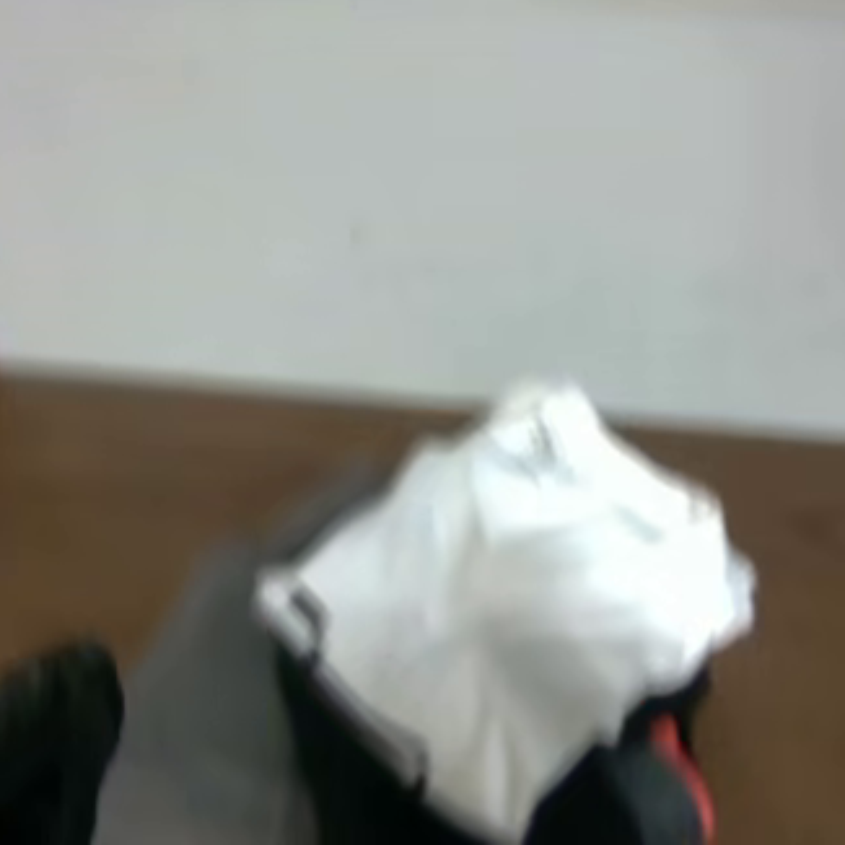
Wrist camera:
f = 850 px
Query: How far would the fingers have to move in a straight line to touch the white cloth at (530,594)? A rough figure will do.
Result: 30 centimeters.
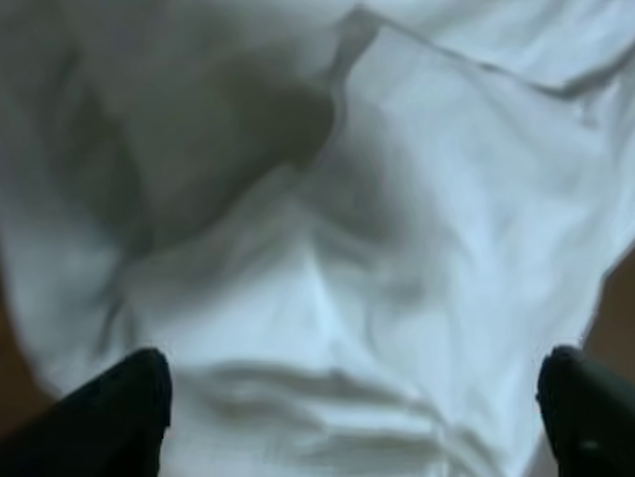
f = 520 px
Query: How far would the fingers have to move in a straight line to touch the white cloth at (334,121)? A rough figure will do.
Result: 10 centimeters.
